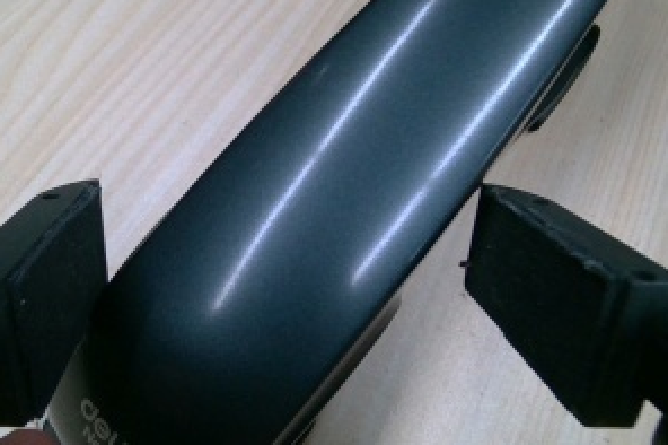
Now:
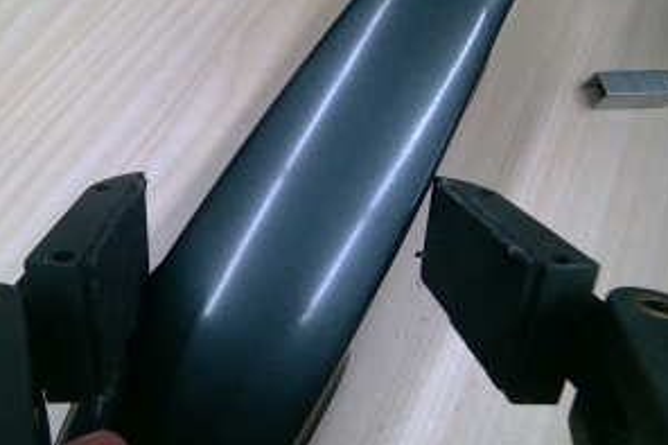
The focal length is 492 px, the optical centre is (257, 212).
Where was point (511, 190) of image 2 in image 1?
[641, 197]
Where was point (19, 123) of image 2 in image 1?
[106, 117]
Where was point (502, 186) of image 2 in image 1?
[628, 192]
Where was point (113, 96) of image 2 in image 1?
[205, 90]
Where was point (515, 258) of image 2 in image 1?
on the gripper
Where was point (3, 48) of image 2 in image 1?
[86, 39]
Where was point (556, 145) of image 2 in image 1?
out of view
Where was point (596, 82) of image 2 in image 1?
out of view
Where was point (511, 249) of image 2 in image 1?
on the gripper
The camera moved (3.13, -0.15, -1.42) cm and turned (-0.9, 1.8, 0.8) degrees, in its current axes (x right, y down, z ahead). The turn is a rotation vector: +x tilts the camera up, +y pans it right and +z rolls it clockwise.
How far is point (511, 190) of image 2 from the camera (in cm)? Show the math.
Match in image 1: (641, 197)
Lens distortion: small
With the camera's turn undone = (641, 197) rotated by (0.9, -1.8, -0.8) degrees = (617, 185)
Shift in x = 617 - 511 = 106 px
Pixels from centre = 617 - 257 = 360 px
Depth = (focal length * move right - pixels from centre * move ahead) / shift = (492 * 3.13 - 360 * (-1.42)) / 106 = (1539.96 - (-511.2)) / 106 = 2051.16 / 106 = 19.4 cm
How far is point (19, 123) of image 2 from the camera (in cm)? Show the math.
Match in image 1: (106, 117)
Lens distortion: small
With the camera's turn undone = (106, 117) rotated by (0.9, -1.8, -0.8) degrees = (87, 110)
Shift in x = 87 - 19 = 68 px
Pixels from centre = 87 - 257 = -170 px
Depth = (focal length * move right - pixels from centre * move ahead) / shift = (492 * 3.13 - (-170) * (-1.42)) / 68 = (1539.96 - 241.4) / 68 = 1298.56 / 68 = 19.1 cm
